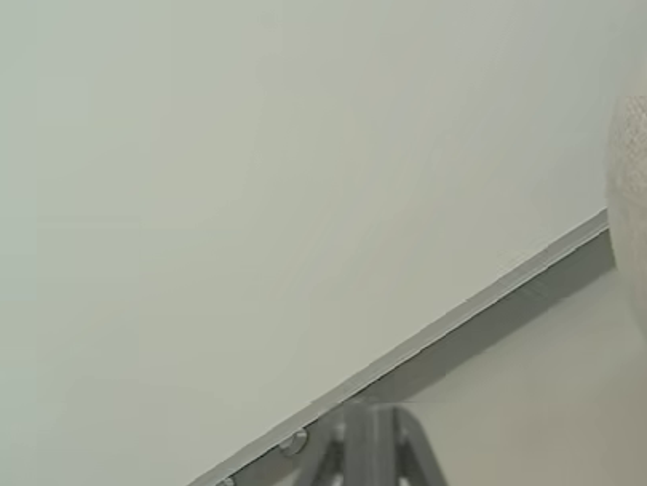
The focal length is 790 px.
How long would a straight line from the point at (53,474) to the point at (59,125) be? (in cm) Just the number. 37.0
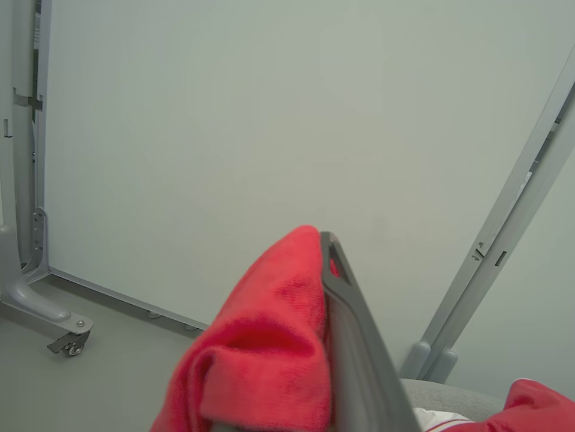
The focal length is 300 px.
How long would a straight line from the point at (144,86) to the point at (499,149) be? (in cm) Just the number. 70.7
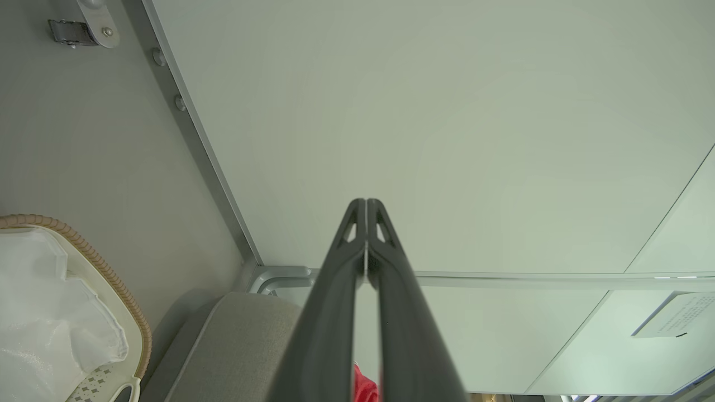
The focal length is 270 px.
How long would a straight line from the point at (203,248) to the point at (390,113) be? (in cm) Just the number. 61.8
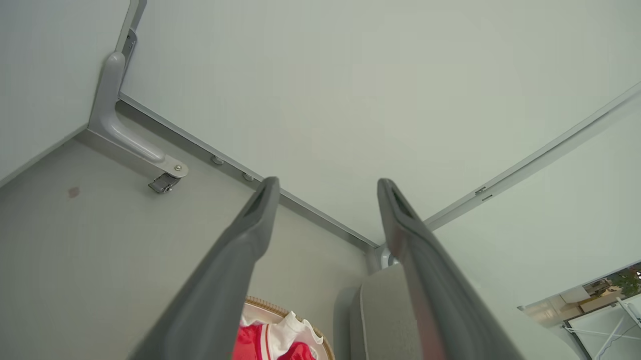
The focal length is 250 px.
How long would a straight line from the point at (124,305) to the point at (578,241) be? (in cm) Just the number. 147.8
